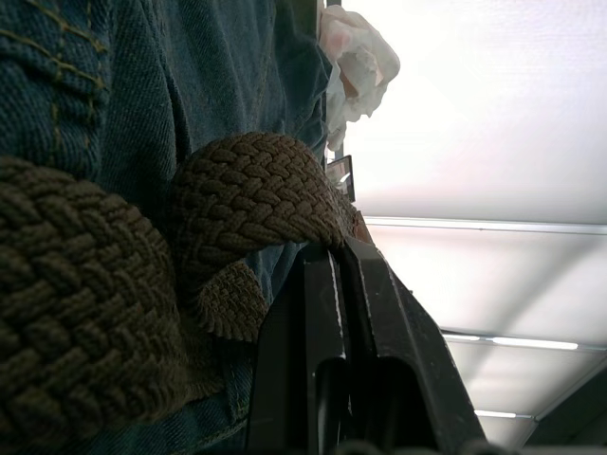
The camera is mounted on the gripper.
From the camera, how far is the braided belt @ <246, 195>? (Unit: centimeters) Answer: 7.7 cm from the camera.
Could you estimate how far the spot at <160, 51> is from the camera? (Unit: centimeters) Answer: Roughly 10.6 cm from the viewpoint.
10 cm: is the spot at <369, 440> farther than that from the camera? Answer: No
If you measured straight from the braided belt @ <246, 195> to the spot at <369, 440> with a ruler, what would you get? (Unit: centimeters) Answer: About 5.1 cm, straight-line.
